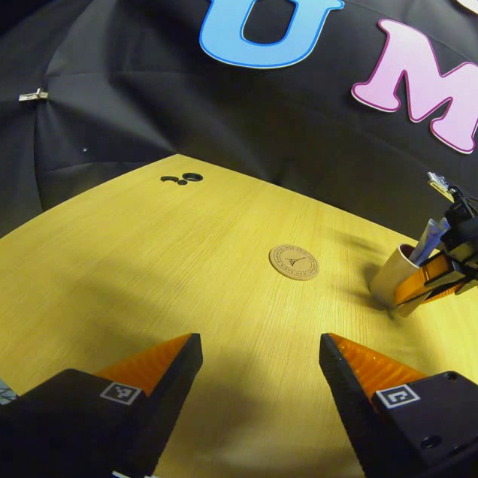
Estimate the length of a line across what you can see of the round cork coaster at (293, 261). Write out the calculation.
Real span ≈ 9.3 cm
Opposite edges: (269, 253), (318, 270)
Span in pixels = √((318 − 269)² + (270 − 253)²) = 52 px
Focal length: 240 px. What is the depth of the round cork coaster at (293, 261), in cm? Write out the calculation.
Distance = focal length × real span / span in pixels = 240 × 9.3 / 52 = 42.9 cm
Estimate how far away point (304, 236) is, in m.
0.50
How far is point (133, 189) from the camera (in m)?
0.45
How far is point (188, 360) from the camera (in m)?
0.11
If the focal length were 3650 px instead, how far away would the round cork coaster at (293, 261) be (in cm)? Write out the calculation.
Distance = focal length × real span / span in pixels = 3650 × 9.3 / 52 = 652.8 cm
